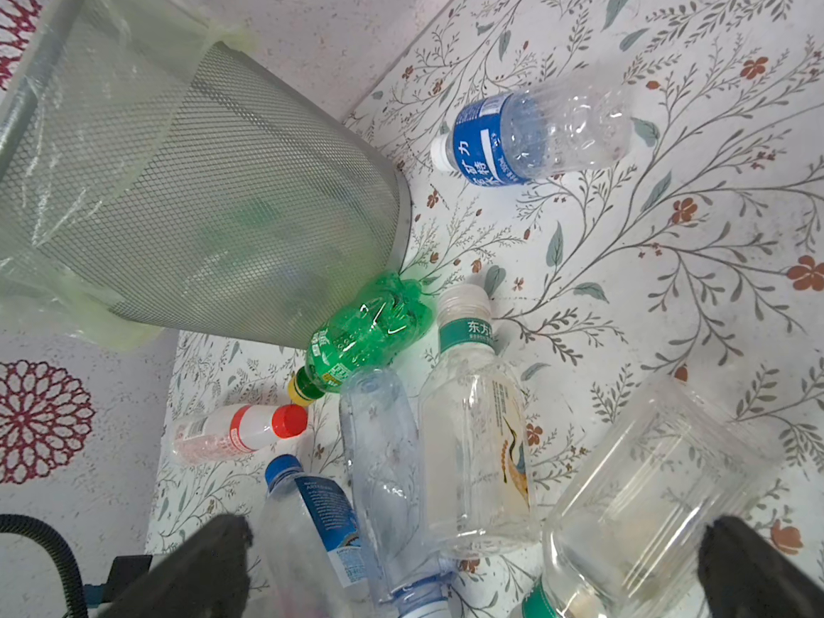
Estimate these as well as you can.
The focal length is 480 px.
If I draw an arrow from the red cap near <292, 418> to the gripper, does it point right or left?
Answer: right
If the camera were rotated 180 degrees about its viewing axis, would the red cap near <292, 418> appear to the left of the gripper?
Answer: no
